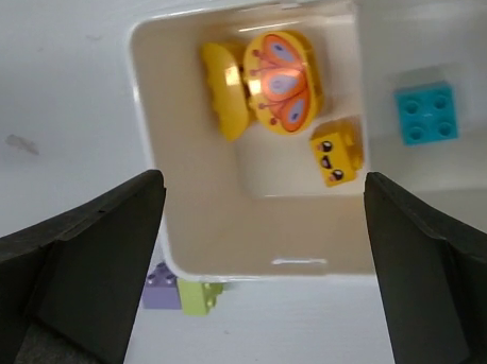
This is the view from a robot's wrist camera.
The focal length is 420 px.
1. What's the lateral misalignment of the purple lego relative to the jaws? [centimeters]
Left: 8.2 cm
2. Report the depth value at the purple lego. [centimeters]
31.1 cm
